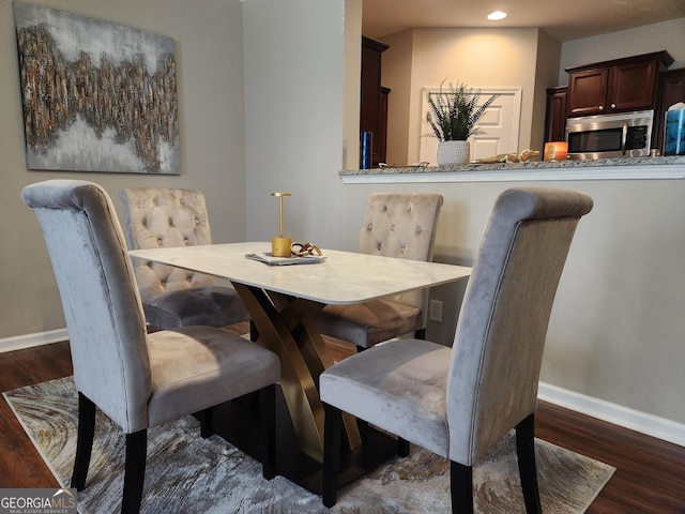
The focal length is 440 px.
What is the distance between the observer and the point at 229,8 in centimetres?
352

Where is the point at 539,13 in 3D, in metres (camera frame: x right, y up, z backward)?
(1.92, 2.37, -4.33)

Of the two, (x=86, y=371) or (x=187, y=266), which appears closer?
(x=86, y=371)

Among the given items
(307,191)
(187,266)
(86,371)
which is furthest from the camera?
(307,191)

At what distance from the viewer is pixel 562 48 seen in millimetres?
5191

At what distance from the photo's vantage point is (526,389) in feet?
3.84

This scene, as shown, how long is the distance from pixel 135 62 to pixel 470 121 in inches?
89.1

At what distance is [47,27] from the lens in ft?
8.54

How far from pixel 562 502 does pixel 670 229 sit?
3.59ft

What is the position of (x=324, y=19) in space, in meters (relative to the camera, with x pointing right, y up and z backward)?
(-0.12, 1.57, -2.94)

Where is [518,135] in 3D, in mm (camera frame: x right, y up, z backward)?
(1944, 1341, -4910)

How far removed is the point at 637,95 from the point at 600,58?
0.80m

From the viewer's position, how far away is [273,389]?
1.44m

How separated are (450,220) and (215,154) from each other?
208cm

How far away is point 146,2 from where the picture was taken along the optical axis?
3.04 m

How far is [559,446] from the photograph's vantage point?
1.73 m

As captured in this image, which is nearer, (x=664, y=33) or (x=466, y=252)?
(x=466, y=252)

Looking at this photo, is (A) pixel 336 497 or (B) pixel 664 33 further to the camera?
(B) pixel 664 33

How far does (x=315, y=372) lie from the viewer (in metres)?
1.67

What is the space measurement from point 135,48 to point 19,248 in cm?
149

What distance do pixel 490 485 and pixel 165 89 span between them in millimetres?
3116

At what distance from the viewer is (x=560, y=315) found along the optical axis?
2.04m

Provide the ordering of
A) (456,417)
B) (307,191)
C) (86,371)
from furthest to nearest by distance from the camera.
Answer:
1. (307,191)
2. (86,371)
3. (456,417)
